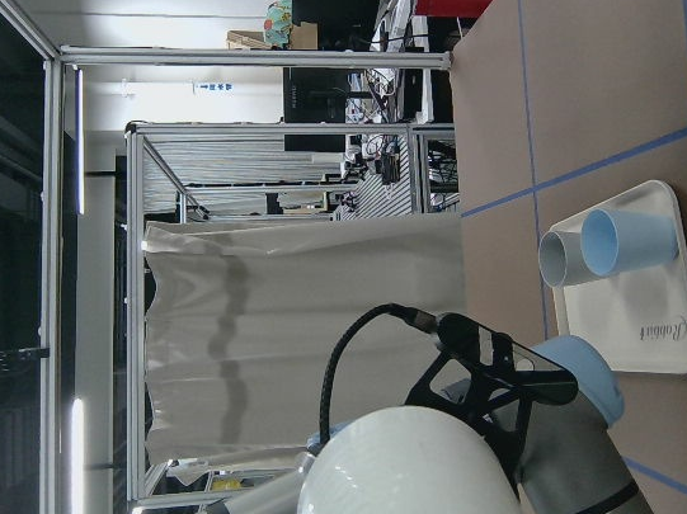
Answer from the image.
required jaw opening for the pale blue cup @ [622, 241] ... 0.065 m
